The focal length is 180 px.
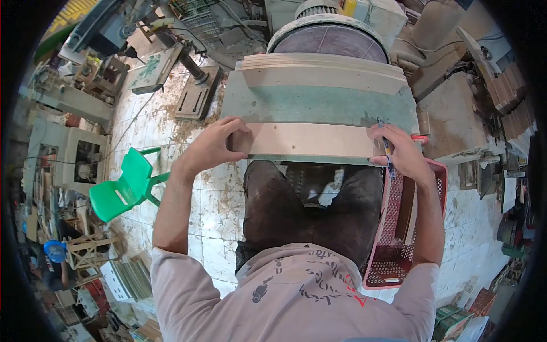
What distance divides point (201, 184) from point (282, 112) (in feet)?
2.71

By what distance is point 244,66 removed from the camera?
1.043 feet

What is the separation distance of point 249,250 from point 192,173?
290 mm

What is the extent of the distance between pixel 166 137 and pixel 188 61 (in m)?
0.56

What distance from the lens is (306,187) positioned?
0.95 metres

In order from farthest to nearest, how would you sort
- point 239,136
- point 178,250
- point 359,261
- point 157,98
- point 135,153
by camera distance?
point 157,98
point 135,153
point 359,261
point 239,136
point 178,250

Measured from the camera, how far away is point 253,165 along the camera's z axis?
646 millimetres

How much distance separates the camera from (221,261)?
0.96 metres

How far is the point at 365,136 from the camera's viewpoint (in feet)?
1.09

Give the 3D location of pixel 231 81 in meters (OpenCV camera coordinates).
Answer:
(-0.110, -0.236, 0.391)

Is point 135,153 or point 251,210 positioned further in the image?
point 135,153

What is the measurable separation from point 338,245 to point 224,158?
13.87 inches

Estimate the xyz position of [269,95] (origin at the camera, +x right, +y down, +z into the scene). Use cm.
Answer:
(-1.3, -18.4, 37.5)

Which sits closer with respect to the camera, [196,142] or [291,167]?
[196,142]

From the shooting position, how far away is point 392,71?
28.7 centimetres

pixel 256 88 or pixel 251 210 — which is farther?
pixel 251 210

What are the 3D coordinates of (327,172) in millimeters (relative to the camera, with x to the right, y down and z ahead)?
(292, -16, 941)

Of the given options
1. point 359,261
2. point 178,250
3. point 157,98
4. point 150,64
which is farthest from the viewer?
point 157,98

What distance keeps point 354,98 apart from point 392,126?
0.381ft

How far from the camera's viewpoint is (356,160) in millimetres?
345

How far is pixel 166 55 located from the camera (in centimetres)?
55.8

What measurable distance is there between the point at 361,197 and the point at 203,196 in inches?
34.56

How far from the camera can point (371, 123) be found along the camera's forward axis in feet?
1.15
